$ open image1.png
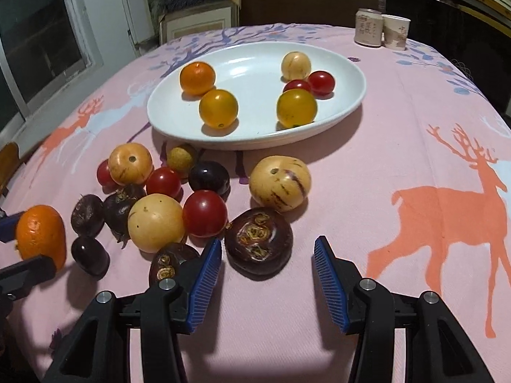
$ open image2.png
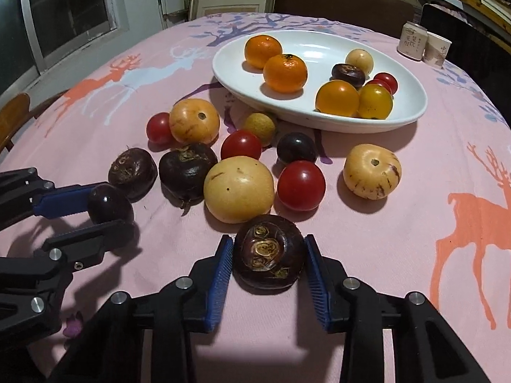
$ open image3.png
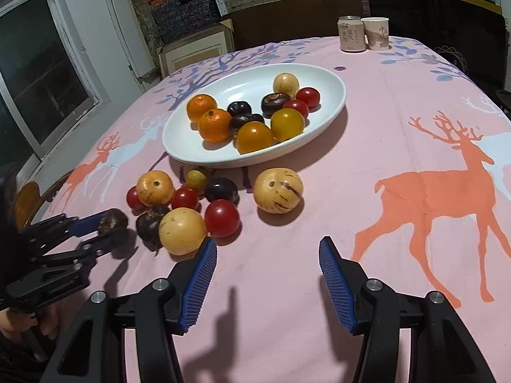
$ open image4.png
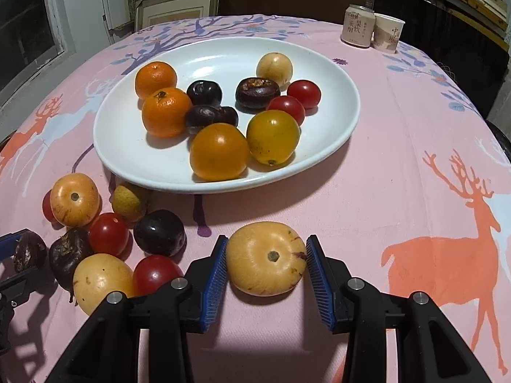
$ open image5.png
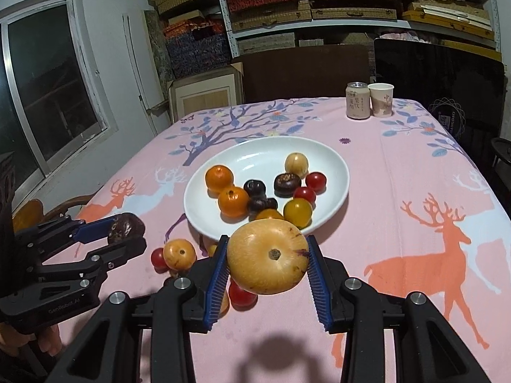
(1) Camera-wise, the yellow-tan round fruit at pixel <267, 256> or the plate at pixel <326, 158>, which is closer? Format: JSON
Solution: {"result": "yellow-tan round fruit"}
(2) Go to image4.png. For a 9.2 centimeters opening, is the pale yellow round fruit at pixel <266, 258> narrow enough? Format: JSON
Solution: {"result": true}
